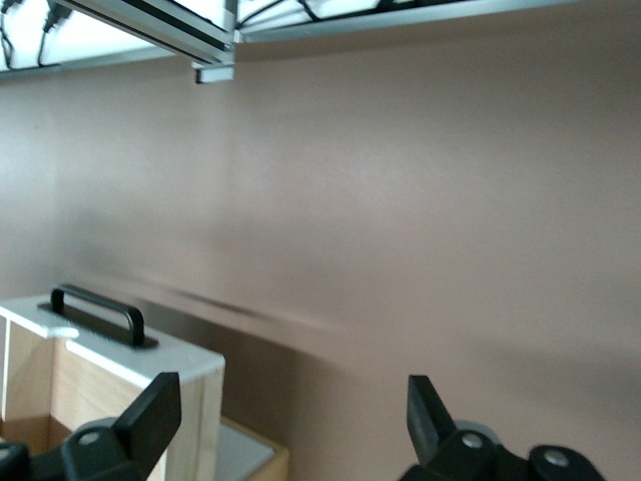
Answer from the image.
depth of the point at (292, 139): 45.2 cm.
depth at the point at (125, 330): 42.0 cm.
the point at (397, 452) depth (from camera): 40.6 cm.
